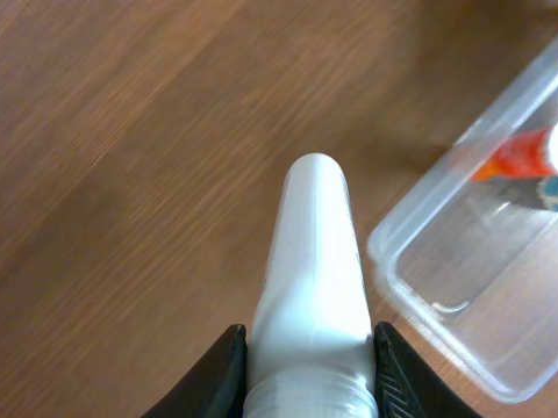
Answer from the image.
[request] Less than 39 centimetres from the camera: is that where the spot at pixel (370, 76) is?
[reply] yes
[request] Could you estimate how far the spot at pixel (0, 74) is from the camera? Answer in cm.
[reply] About 32.8 centimetres from the camera.
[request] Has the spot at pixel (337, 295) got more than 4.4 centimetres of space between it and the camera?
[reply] yes
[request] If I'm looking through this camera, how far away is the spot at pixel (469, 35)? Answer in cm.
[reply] About 30.6 centimetres.
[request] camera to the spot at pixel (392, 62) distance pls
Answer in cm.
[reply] Maybe 31.0 centimetres.
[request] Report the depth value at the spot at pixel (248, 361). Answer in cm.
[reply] It's roughly 8.6 centimetres from the lens.
